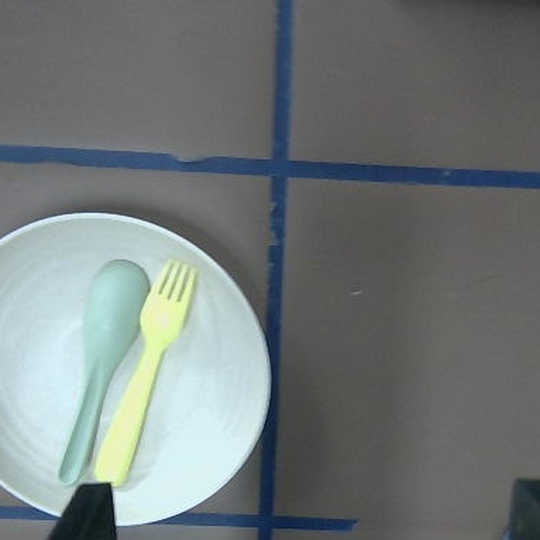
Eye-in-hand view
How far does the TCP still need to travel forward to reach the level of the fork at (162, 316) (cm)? 24.6
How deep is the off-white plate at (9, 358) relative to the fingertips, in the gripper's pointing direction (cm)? 25.8
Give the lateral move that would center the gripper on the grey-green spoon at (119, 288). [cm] left by 10.5
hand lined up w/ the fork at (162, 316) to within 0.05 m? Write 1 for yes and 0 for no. 0
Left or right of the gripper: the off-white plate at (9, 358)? left
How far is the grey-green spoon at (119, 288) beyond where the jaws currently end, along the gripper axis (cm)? 24.8
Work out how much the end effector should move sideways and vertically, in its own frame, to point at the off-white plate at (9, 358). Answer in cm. left by 18.0, down by 3.0
